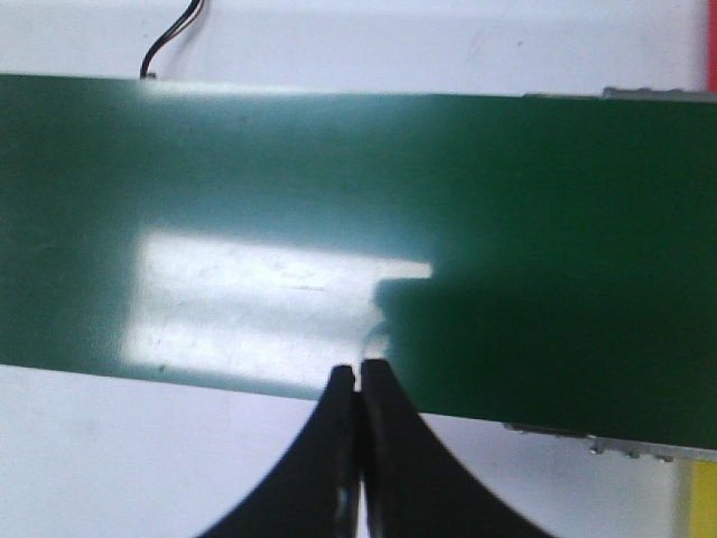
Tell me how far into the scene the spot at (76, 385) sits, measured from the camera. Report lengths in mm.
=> 339 millimeters
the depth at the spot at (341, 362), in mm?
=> 251 millimeters
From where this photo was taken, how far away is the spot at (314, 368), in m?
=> 0.252 meters
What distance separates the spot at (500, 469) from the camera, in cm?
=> 30.7 centimeters
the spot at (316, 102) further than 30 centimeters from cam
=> no
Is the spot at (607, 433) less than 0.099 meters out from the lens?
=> no
